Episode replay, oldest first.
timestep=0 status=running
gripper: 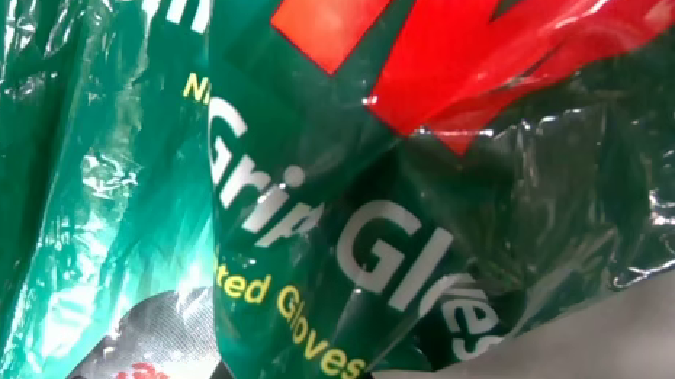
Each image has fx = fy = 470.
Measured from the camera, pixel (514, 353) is 10 centimeters away.
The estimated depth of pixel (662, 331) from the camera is 10 centimeters.
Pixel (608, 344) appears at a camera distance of 10 centimeters.
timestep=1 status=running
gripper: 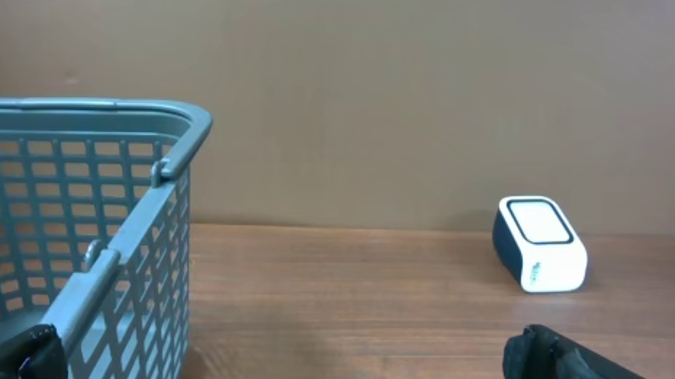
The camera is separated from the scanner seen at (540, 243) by 65 centimeters.
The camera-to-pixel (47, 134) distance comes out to 44 centimeters.
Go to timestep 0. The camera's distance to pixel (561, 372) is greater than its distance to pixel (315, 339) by 3 centimeters.
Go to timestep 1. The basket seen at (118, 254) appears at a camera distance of 21 centimeters.
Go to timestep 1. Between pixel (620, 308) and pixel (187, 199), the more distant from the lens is pixel (620, 308).
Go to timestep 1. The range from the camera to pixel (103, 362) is 25 centimeters.
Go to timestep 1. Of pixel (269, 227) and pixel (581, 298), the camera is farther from pixel (269, 227).
